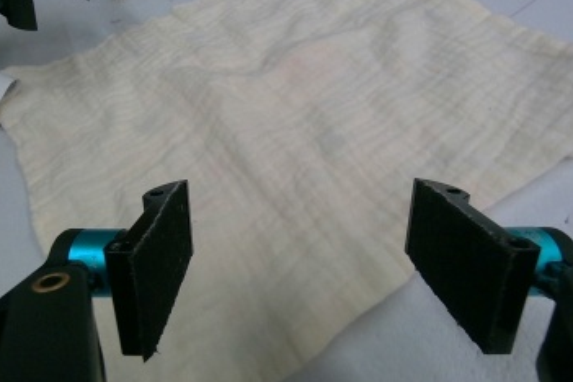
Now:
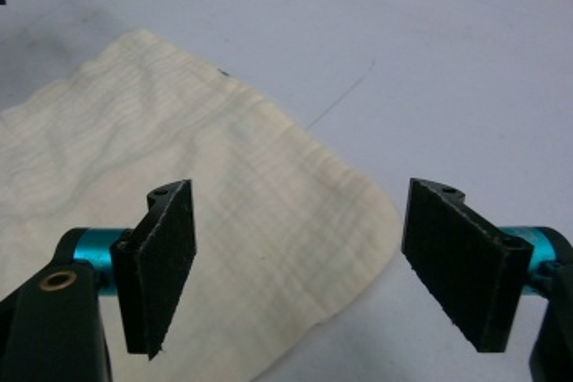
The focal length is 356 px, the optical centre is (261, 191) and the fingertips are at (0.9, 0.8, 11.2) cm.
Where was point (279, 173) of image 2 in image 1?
[490, 48]
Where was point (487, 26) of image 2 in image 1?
out of view
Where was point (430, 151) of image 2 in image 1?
out of view
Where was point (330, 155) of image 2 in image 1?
[544, 34]
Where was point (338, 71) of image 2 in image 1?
out of view
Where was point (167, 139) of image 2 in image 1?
[357, 23]
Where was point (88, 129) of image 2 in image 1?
[267, 19]
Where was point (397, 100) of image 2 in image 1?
out of view
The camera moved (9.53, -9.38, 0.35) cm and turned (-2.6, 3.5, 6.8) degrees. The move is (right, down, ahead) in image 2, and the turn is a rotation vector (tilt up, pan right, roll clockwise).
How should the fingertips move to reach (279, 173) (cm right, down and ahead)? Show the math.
In image 1: (490, 48)
Lens distortion: small
With the camera's turn undone = (490, 48) rotated by (2.6, -3.5, -6.8) degrees = (446, 10)
Disparity in x = 446 − 279 = 167 px
Pixels from centre = 446 − 261 = 185 px
Depth = (focal length × move right − pixels from centre × move ahead) / disparity = (356 × 9.53 − 185 × 0.35) / 167 = (3392.68 − 64.75) / 167 = 3327.93 / 167 = 19.9 cm
Right of the camera = (x − centre x) × depth / focal length = (279 − 261) × 19.9 / 356 = 1.0 cm
Down from the camera = (y − centre y) × depth / focal length = (173 − 191) × 19.9 / 356 = -1.0 cm
From the fingertips = (right, down, depth) − fingertips = (1.0, -1.0, 19.9) − (0.9, 0.8, 11.2) = (0.1, -1.8, 8.7) cm
Between the fingers? no
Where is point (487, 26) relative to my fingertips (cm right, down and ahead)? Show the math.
In image 1: out of view, so can't triangulate
Depth ≈ 22.4 cm
Right of the camera ≈ 14.4 cm
Down from the camera ≈ -10.5 cm
From the fingertips = (right, down, depth) − fingertips = (14.4, -10.5, 22.4) − (0.9, 0.8, 11.2) = (13.5, -11.3, 11.2) cm
Between the fingers? no
